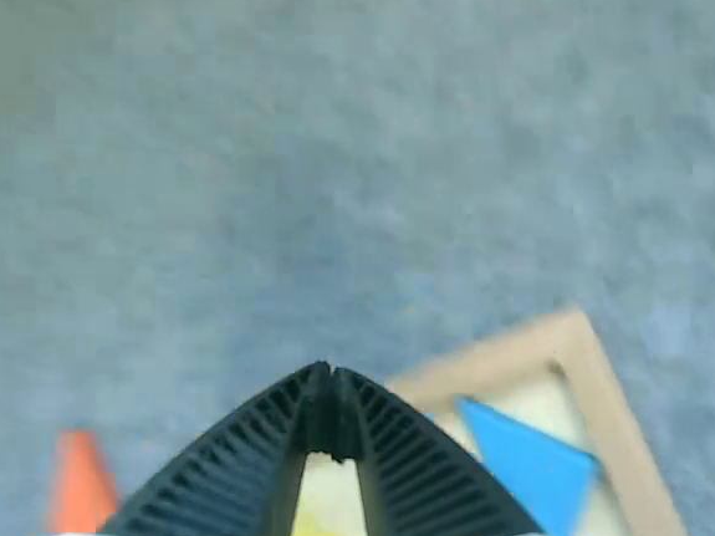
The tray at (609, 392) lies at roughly 13.2 centimetres from the camera.
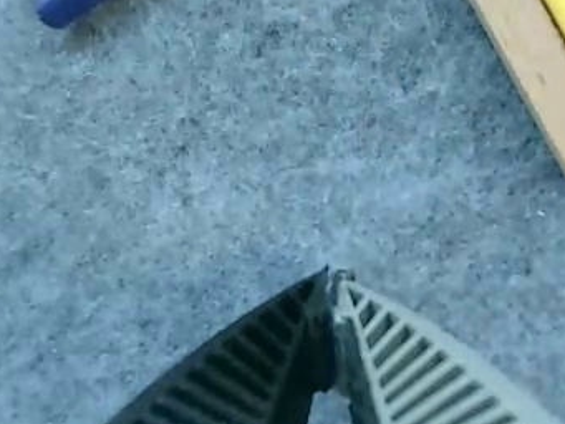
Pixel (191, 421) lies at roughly 9.5 centimetres from the camera.
